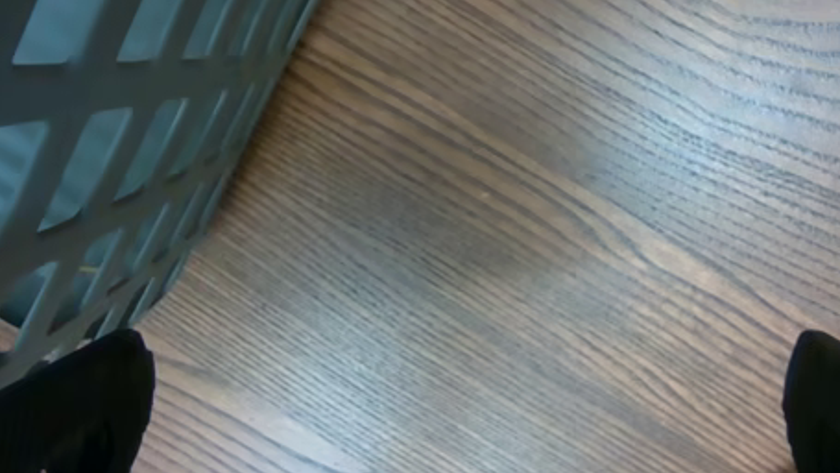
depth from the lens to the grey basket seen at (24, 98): 89 mm
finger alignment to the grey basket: left: 64 mm, then up: 40 mm
